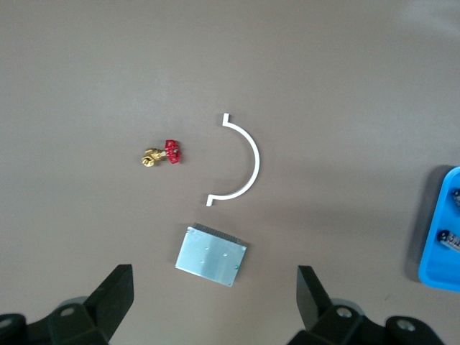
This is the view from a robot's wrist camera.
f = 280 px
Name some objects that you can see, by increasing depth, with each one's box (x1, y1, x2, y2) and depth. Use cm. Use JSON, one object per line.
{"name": "brass valve", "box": [142, 139, 181, 167], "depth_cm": 56.0}
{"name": "white curved handle", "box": [206, 113, 260, 206], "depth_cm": 57.6}
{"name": "silver metal box", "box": [175, 224, 247, 286], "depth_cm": 59.5}
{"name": "blue plastic tray", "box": [418, 167, 460, 292], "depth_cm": 61.0}

